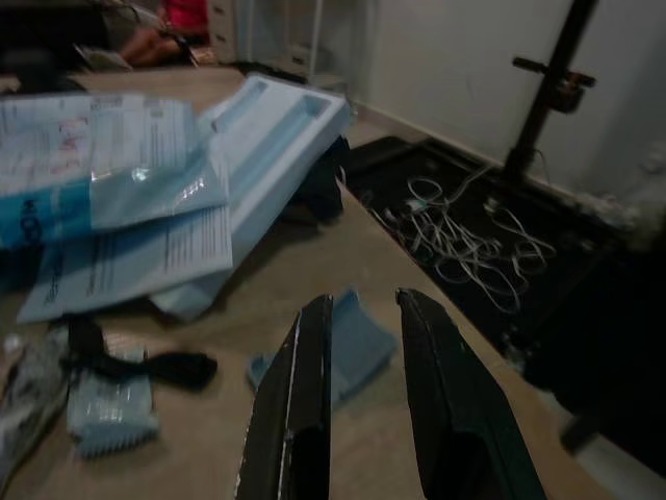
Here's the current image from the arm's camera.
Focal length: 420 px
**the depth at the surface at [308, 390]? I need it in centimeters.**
7.4 cm.

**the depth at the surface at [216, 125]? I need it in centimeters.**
32.4 cm.

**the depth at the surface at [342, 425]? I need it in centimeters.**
22.0 cm.

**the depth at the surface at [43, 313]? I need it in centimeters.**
25.9 cm.

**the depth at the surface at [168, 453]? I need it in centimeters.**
20.2 cm.

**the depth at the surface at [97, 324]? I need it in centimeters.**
25.0 cm.

